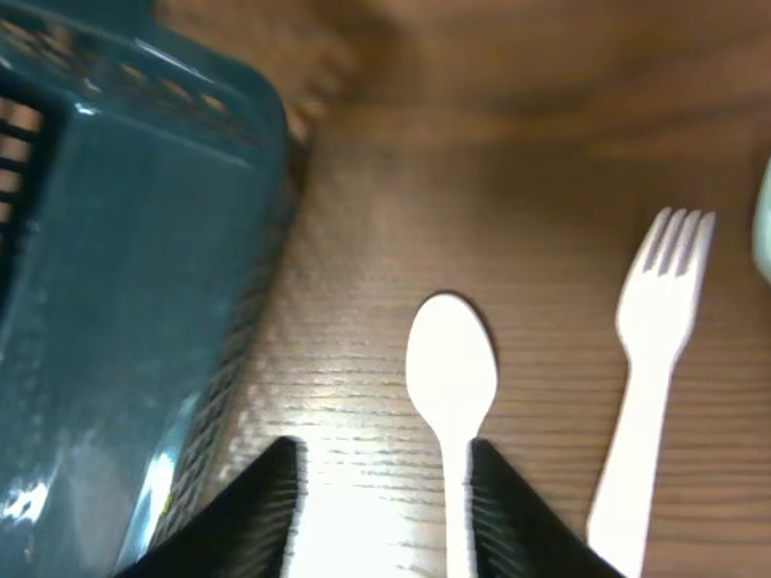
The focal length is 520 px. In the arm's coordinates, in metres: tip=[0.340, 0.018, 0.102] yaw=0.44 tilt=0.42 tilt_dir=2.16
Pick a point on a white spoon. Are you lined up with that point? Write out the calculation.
White spoon: pixel (452, 360)
Where the gripper would land: (401, 372)
Gap right in the picture: about 0.020 m
Gap up in the picture: about 0.006 m
Picture right, in the arm's axes = (cos(yaw), sin(yaw)) = (cos(0.44), sin(0.44)) = (0.905, 0.426)
Picture up, in the arm's axes = (-sin(yaw), cos(yaw)) = (-0.426, 0.905)
Move = gap right * picture right + gap up * picture up = 0.020 * (0.905, 0.426) + 0.006 * (-0.426, 0.905) = (0.016, 0.014) m
New position = tip + move = (0.340, 0.018) + (0.016, 0.014) = (0.356, 0.032) m
Length of the move = sqrt(0.016^2 + 0.014^2) = 0.021 m
Lined up (within 0.02 m)? 0.021 >= 0.02, so no
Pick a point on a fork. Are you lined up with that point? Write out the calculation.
Fork: pixel (665, 273)
Where the gripper would land: (401, 372)
Gap right in the picture: about 0.100 m
Gap up in the picture: about 0.039 m
Picture right, in the arm's axes = (cos(yaw), sin(yaw)) = (cos(0.44), sin(0.44)) = (0.905, 0.426)
Picture up, in the arm's axes = (-sin(yaw), cos(yaw)) = (-0.426, 0.905)
Move = gap right * picture right + gap up * picture up = 0.100 * (0.905, 0.426) + 0.039 * (-0.426, 0.905) = (0.074, 0.078) m
New position = tip + move = (0.340, 0.018) + (0.074, 0.078) = (0.414, 0.096) m
Length of the move = sqrt(0.074^2 + 0.078^2) = 0.108 m
Lined up (within 0.02 m)? 0.108 >= 0.02, so no
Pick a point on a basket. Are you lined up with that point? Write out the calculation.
Basket: pixel (84, 203)
Where the gripper would land: (401, 372)
Gap right in the picture: about -0.129 m
Gap up in the picture: about 0.069 m
Picture right, in the arm's axes = (cos(yaw), sin(yaw)) = (cos(0.44), sin(0.44)) = (0.905, 0.426)
Picture up, in the arm's axes = (-sin(yaw), cos(yaw)) = (-0.426, 0.905)
Move = gap right * picture right + gap up * picture up = -0.129 * (0.905, 0.426) + 0.069 * (-0.426, 0.905) = (-0.146, 0.007) m
New position = tip + move = (0.340, 0.018) + (-0.146, 0.007) = (0.194, 0.025) m
Length of the move = sqrt((-0.146)^2 + 0.007^2) = 0.146 m
Lined up (within 0.02 m)? 0.146 >= 0.02, so no
